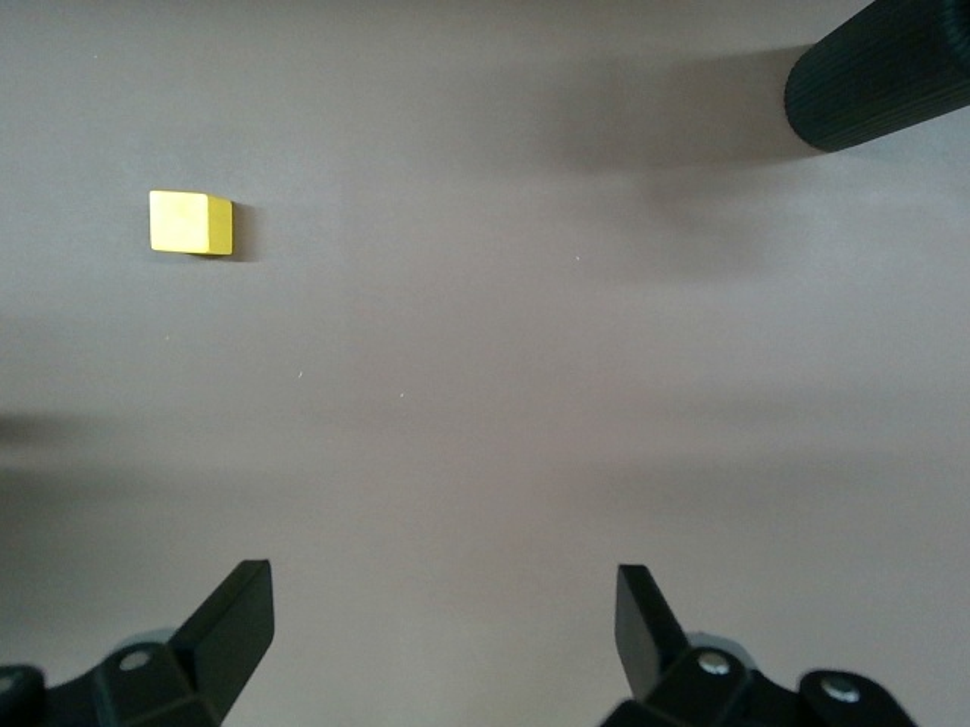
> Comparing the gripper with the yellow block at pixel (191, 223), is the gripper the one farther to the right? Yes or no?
yes
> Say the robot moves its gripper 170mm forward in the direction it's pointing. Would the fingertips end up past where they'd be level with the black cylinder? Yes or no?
no
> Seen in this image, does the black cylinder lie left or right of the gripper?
right
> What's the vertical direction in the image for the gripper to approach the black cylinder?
up
